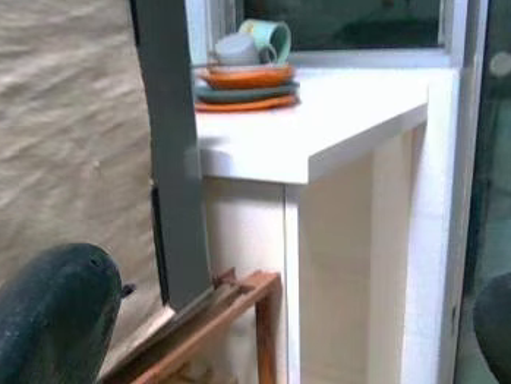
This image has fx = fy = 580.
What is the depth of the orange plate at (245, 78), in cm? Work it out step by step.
True size ≈ 14.3 cm
Opposite edges: (206, 81), (292, 75)
Size in the image = √((292 − 206)² + (81 − 75)²) = 86 px
Distance = focal length × true size / size in the image = 580 × 14.3 / 86 = 96.4 cm
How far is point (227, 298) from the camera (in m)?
0.699
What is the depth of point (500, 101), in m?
1.115
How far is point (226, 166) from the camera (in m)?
0.711
